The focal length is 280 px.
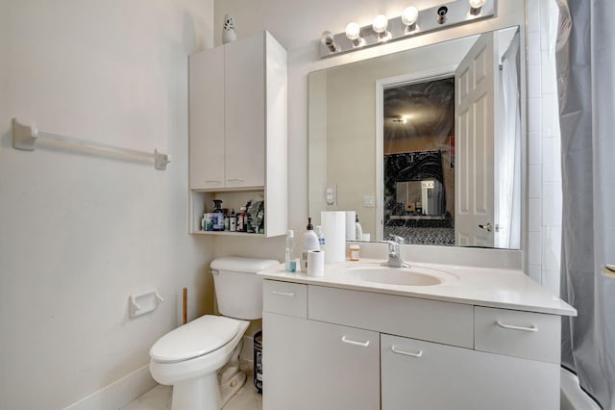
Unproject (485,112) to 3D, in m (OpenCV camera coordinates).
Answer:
(0.87, -0.45, 1.36)

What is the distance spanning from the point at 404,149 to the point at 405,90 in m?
0.32

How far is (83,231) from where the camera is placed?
1.36 metres

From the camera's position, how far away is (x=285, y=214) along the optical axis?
5.90ft

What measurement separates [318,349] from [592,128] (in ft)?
4.07

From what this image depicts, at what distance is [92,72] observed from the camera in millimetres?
1388

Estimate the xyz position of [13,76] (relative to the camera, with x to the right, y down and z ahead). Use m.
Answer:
(-1.20, -0.53, 1.14)

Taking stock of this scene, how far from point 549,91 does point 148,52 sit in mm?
2088

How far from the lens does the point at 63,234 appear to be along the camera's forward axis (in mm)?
1297

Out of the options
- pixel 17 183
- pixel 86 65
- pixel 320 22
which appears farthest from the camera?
pixel 320 22

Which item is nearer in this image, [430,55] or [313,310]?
[313,310]

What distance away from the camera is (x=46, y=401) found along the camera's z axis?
1.24 meters

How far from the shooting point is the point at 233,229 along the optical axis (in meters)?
1.83

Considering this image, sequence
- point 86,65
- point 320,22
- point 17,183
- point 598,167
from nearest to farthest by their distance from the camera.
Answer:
point 598,167, point 17,183, point 86,65, point 320,22

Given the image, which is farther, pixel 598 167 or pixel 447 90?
pixel 447 90

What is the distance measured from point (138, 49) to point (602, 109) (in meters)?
2.08

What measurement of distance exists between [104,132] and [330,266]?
4.43 ft

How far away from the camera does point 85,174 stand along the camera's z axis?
1.37 metres

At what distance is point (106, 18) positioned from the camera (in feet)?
4.74

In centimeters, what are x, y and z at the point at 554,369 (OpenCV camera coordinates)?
(74, 49, 83)

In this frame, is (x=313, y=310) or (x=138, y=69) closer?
(x=313, y=310)

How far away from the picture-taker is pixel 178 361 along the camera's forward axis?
124cm

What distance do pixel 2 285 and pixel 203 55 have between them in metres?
1.57
